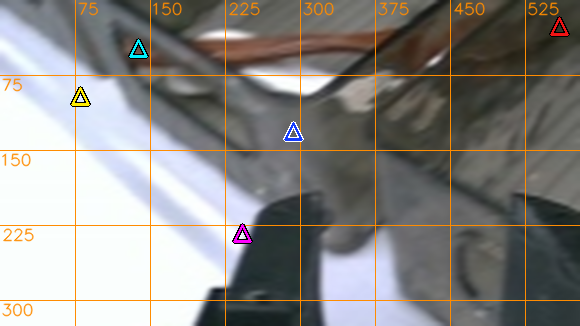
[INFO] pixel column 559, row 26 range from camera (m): 0.248
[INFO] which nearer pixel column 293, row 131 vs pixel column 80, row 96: pixel column 293, row 131
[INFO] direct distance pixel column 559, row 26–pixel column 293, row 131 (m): 0.112
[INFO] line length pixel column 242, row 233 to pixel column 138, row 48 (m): 0.091
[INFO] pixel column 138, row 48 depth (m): 0.294
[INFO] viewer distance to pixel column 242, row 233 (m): 0.265
